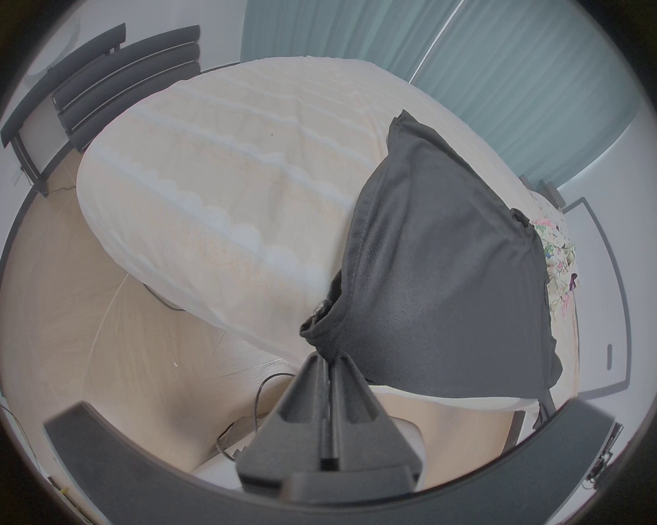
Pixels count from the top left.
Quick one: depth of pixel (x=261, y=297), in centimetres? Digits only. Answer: 11.4
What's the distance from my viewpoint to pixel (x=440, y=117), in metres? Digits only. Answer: 0.493
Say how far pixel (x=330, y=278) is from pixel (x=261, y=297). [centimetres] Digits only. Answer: 4.9
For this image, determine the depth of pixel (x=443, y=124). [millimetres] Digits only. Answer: 447
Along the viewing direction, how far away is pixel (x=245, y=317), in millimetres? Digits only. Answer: 116
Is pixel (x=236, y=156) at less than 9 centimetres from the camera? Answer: no
